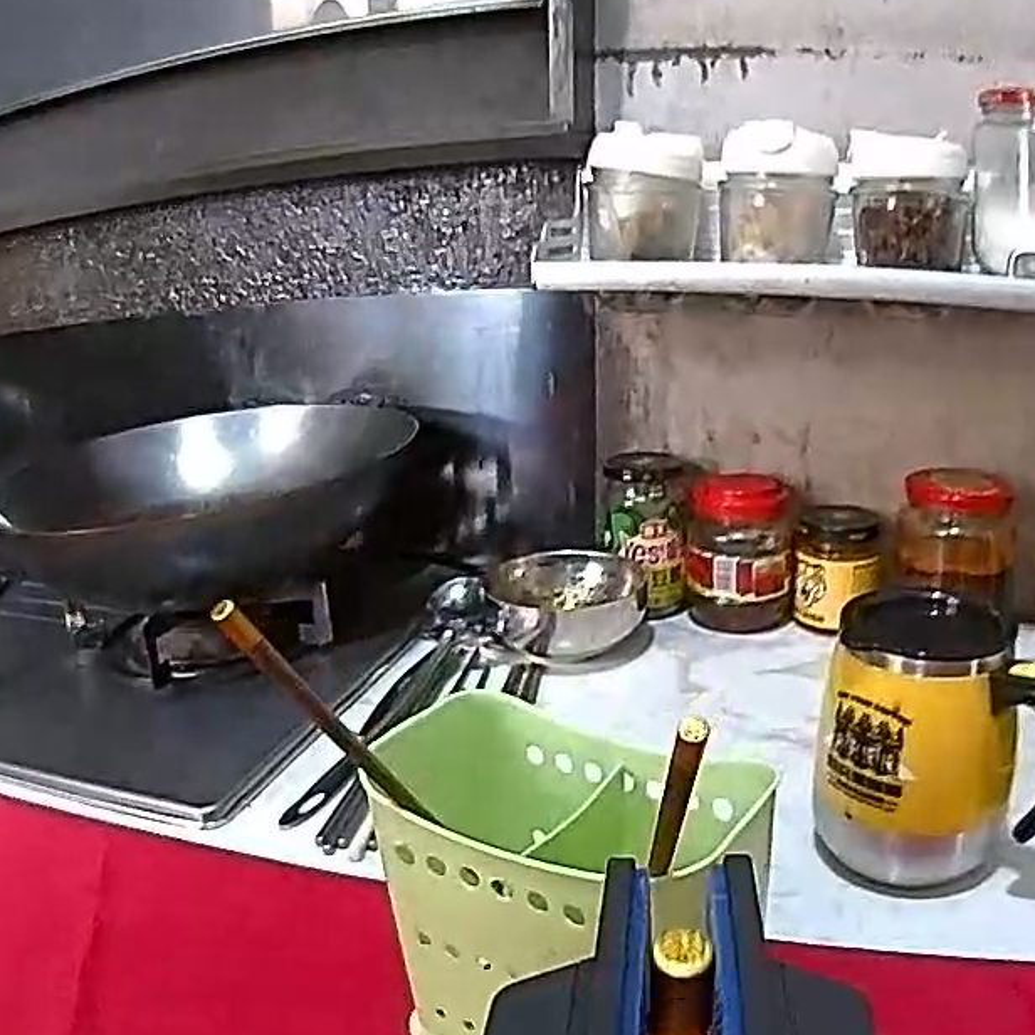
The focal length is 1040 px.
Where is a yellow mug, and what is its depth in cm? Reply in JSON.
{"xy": [924, 679], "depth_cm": 46.6}
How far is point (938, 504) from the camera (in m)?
0.736
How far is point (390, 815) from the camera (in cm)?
35.3
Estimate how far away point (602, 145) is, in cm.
66.3
